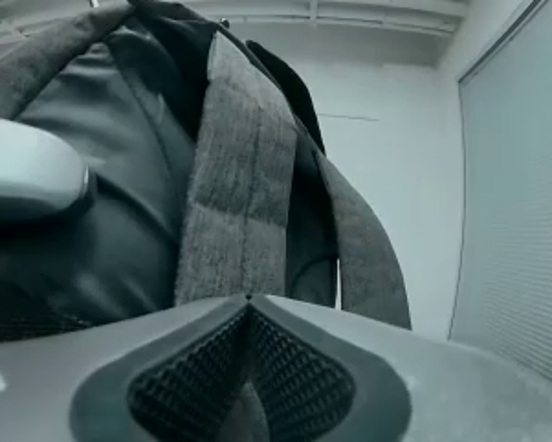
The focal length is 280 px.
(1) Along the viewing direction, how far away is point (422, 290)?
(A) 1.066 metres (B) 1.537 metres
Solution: (B)
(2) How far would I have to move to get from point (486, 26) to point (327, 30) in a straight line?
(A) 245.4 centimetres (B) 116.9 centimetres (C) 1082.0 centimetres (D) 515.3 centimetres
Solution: (B)
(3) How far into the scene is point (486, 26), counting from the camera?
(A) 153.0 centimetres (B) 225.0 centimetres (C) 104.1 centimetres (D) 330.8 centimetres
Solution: (C)
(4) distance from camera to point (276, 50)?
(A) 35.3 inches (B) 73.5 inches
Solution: (B)
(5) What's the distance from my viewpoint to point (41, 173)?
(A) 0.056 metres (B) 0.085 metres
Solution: (A)
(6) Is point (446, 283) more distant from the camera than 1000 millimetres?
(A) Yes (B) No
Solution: (A)
